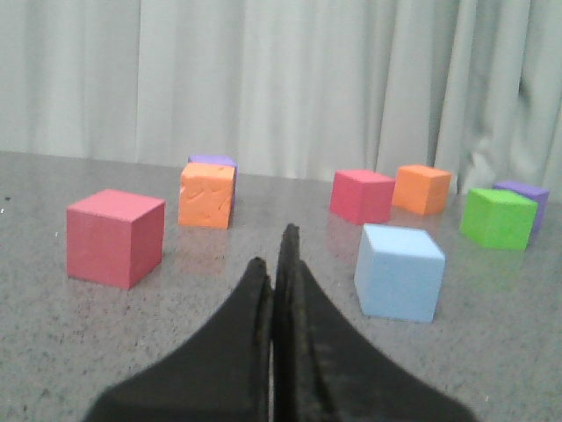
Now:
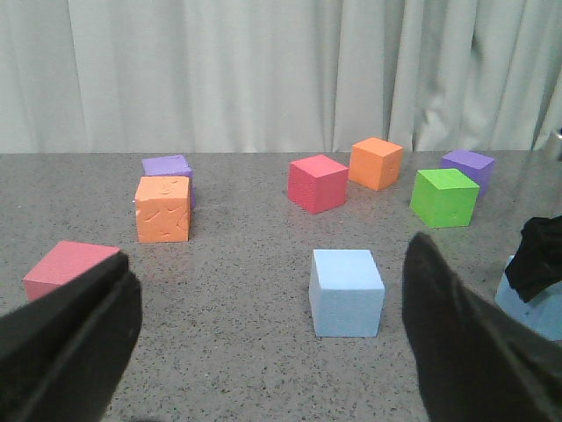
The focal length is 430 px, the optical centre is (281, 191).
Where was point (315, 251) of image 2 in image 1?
[366, 228]
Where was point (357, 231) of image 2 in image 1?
hidden
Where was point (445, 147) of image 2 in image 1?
hidden
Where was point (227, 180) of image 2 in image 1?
[268, 193]
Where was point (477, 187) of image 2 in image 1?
[535, 207]
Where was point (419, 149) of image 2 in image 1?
[464, 191]
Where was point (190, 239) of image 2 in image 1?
[229, 228]
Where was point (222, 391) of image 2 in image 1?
hidden
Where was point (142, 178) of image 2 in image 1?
[189, 164]
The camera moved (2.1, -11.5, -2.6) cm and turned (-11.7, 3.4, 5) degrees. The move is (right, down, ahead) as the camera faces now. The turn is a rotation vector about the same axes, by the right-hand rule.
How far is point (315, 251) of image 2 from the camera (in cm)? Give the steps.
Same point in image 1: (366, 228)
Lens distortion: small
Without the rotation = (366, 228) rotated by (11.7, -3.4, -5) degrees = (339, 134)
Disparity in y = 134 − 251 = -117 px
Pixels from centre = 134 − 191 = -57 px
Depth = (focal length × move down − pixels from centre × move ahead) ÷ disparity = (430 × (-11.5) − (-57) × (-2.6)) ÷ (-117) = (-4945 − 148.2) ÷ (-117) = -5093.2 ÷ (-117) = 43.5 cm
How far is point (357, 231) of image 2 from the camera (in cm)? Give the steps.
Same point in image 1: hidden, so can't triangulate
Estimated depth ≈ 57.6 cm
